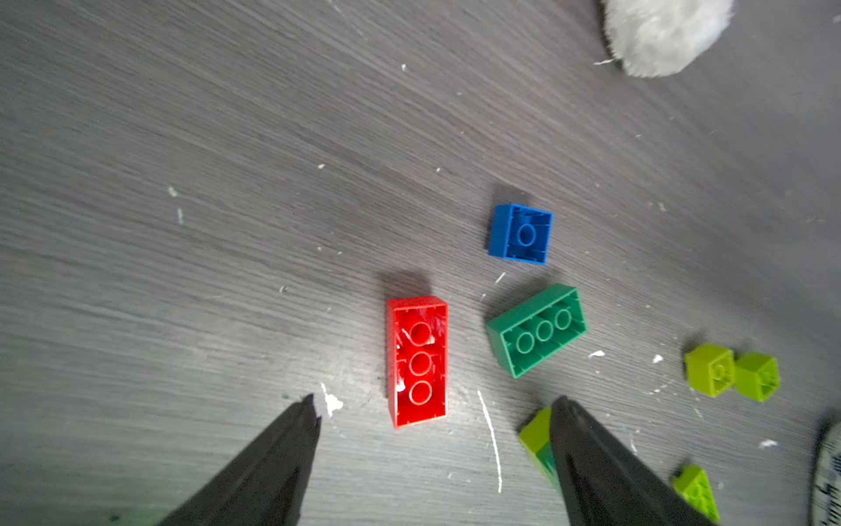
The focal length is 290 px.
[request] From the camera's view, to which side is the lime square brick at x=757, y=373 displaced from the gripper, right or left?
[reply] right
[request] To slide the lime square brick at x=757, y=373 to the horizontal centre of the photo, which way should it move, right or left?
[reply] left
